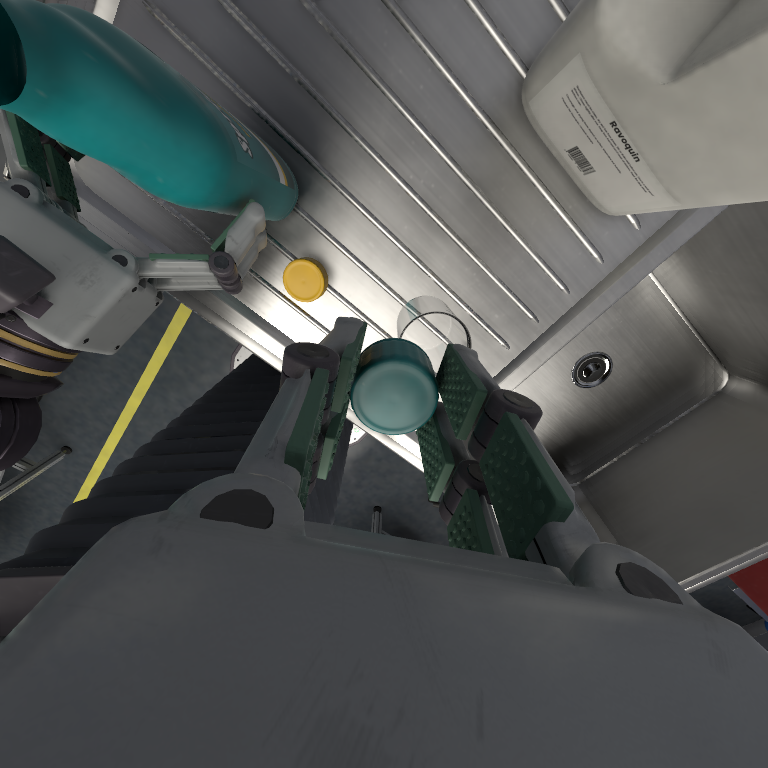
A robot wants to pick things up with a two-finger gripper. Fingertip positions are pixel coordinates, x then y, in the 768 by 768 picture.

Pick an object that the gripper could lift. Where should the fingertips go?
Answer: [[292, 250], [322, 306]]

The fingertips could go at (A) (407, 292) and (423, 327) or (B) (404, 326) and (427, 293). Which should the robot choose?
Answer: A

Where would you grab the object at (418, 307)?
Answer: [[412, 289], [422, 328]]

